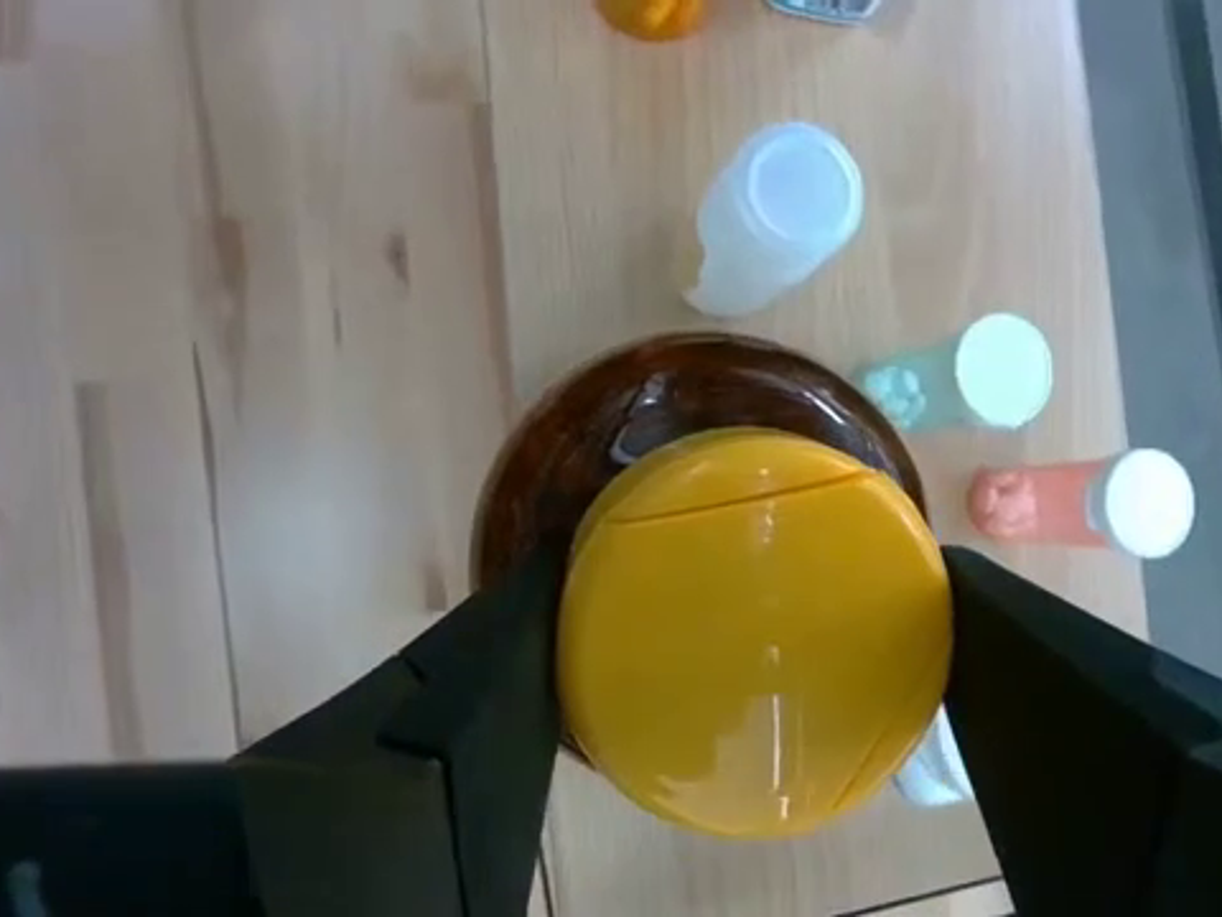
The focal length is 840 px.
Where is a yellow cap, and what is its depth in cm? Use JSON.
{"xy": [757, 640], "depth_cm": 9.2}
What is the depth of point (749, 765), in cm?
9.2
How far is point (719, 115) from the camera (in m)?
0.25
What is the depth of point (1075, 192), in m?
0.28
